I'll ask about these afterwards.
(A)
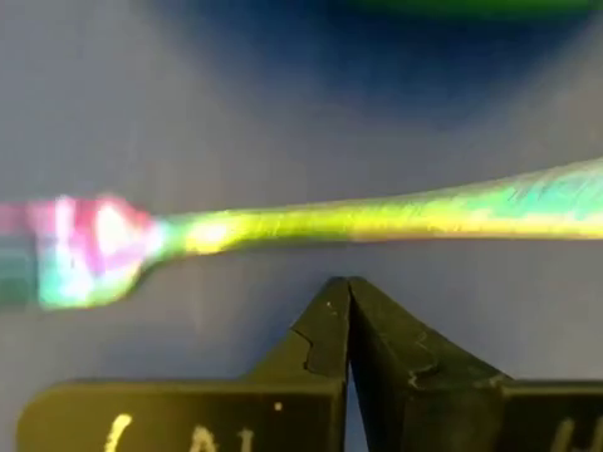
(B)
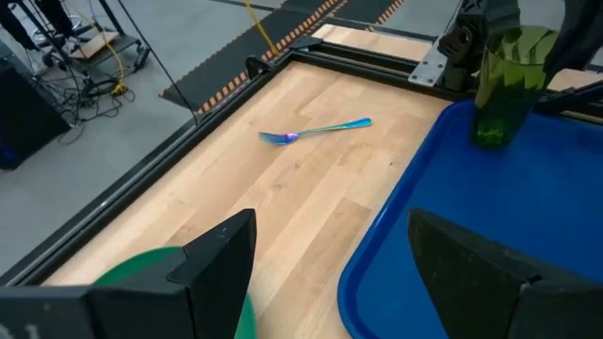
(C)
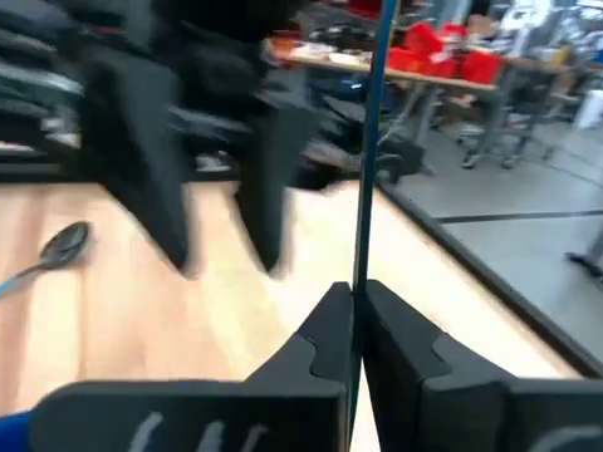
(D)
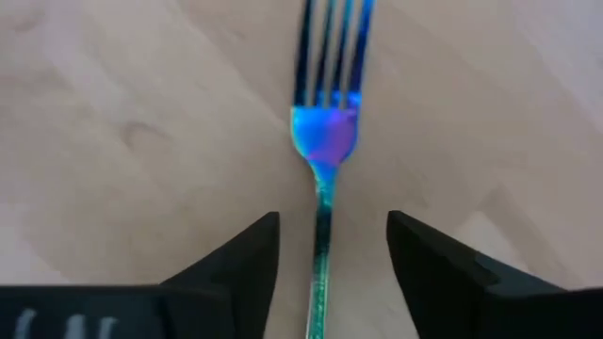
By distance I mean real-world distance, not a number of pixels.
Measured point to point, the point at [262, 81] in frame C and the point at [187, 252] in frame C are 3.9 inches apart.
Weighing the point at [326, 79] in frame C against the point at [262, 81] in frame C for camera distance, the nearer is the point at [262, 81] in frame C.
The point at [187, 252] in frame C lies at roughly 5.1 inches from the camera.
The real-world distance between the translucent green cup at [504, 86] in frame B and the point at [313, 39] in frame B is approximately 18.6 inches.
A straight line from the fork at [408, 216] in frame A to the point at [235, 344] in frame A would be 2.2 inches long.
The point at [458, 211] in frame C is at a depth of 110.1 inches.
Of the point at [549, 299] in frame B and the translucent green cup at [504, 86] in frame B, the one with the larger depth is the translucent green cup at [504, 86] in frame B.
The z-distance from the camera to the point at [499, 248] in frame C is 97.0 inches.
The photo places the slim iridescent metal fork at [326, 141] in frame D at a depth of 4.1 inches.
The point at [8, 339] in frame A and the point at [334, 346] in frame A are 3.4 inches apart.
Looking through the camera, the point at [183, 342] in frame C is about 15.1 inches away.
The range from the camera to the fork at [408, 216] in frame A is 4.4 inches.
